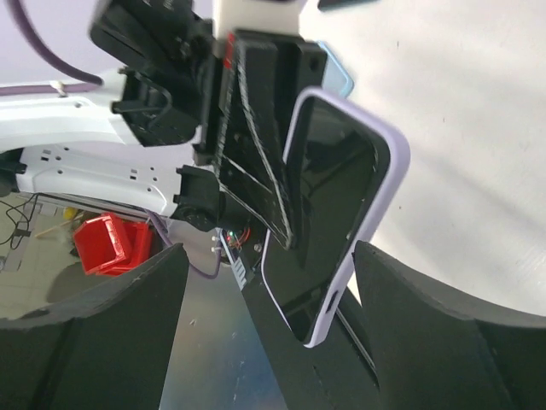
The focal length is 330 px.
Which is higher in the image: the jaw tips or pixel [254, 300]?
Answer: the jaw tips
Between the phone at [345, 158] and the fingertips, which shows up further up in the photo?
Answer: the phone at [345, 158]
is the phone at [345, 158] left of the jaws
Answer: no
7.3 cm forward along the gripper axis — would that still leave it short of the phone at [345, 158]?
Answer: no
